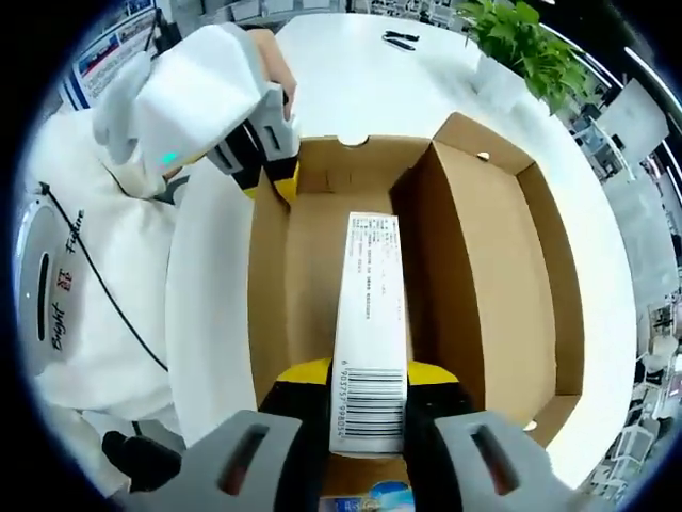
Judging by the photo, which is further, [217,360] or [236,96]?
[217,360]

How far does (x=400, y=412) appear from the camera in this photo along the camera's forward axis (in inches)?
2.64

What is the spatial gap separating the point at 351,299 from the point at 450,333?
124 millimetres

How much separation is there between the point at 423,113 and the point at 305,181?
285 millimetres

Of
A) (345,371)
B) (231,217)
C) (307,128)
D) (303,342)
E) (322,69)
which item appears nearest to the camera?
(345,371)

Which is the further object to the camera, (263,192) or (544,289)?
(544,289)

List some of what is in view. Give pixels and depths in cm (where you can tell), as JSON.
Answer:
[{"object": "barcode", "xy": [374, 411], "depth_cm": 6.7}, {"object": "white table", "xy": [352, 59]}, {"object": "open cardboard shoe box", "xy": [489, 288], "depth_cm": 15.1}, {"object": "potted plant", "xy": [522, 48]}]

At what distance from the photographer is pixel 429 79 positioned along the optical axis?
0.408m

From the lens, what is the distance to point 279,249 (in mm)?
210

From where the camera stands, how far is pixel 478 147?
0.639ft

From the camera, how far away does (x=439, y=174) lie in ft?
0.603

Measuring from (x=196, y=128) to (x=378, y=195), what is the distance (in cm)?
22.0

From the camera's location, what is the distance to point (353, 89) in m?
0.350

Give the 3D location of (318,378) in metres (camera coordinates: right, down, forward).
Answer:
(-0.017, 0.048, 0.081)

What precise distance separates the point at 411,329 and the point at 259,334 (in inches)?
5.80

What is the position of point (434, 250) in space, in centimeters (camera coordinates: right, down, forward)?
(7.0, -0.9, 20.3)

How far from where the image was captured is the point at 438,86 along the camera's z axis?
399mm

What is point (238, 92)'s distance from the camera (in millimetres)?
76
